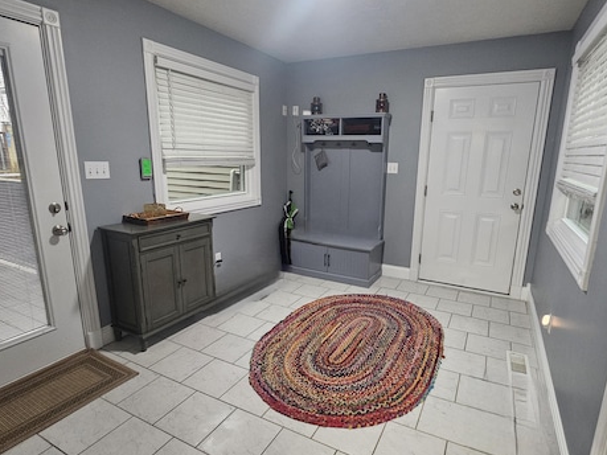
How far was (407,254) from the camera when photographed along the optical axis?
3.87 meters

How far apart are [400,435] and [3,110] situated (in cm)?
278

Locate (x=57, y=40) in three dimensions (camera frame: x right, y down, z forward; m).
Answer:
(-1.46, -1.12, 2.19)

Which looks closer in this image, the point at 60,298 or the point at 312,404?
the point at 312,404

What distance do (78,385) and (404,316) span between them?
2.39 m

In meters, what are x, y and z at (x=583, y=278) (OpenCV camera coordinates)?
(1.30, 0.24, 1.53)

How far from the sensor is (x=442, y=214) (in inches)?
142

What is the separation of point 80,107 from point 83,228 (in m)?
0.78

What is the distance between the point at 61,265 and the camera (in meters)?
2.35

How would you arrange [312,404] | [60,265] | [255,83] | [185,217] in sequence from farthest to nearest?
[255,83], [185,217], [60,265], [312,404]

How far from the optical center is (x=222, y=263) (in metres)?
3.52

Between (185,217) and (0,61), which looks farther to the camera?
(185,217)

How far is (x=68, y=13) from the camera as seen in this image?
224 cm

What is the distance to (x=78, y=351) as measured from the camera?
248 cm

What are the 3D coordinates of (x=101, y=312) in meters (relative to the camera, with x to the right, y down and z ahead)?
(-1.44, 0.61, 2.59)

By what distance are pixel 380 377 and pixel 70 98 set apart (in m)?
2.63

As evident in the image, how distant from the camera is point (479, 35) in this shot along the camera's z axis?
3.02 meters

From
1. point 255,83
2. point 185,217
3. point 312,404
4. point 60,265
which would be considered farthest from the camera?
point 255,83

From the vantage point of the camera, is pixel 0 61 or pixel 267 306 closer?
pixel 0 61

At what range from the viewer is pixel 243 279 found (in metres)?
3.80

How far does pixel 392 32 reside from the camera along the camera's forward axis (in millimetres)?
3041

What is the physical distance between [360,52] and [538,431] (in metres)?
3.54

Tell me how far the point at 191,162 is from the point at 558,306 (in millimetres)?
2966
